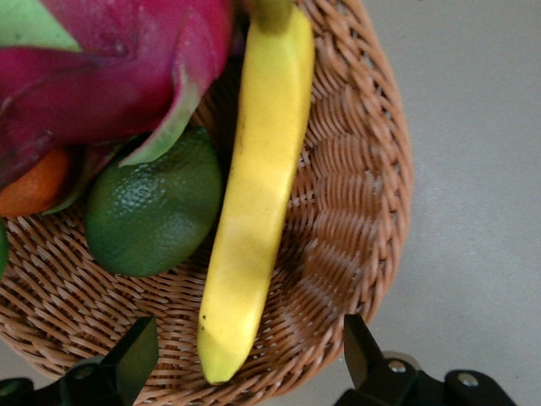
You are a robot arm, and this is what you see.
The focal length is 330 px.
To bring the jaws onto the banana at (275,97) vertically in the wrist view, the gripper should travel 10.8 centimeters up.
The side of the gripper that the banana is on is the right.
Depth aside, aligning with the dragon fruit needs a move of 3.8 centimeters left and 11.5 centimeters up.
